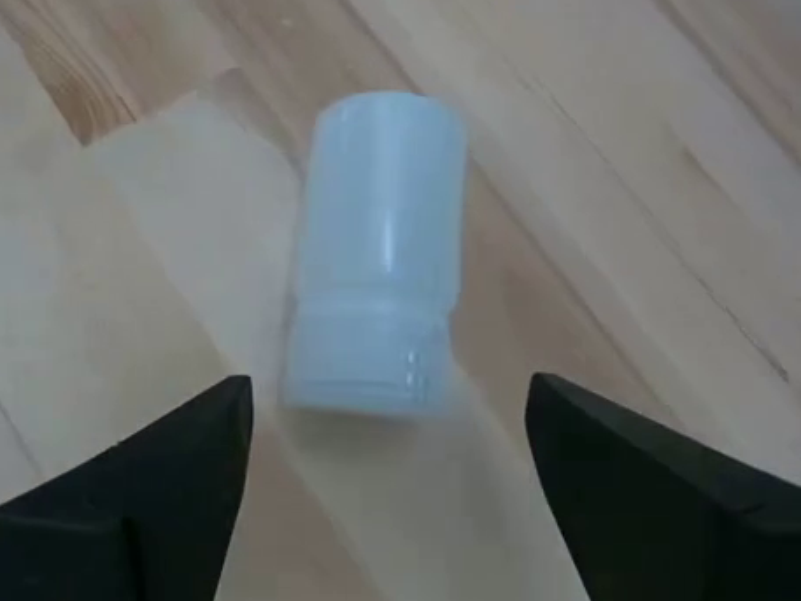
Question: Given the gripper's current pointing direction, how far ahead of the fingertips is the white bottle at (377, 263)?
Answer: 0.8 cm.

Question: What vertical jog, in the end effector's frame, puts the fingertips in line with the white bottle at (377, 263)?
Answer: Up 2.5 cm.

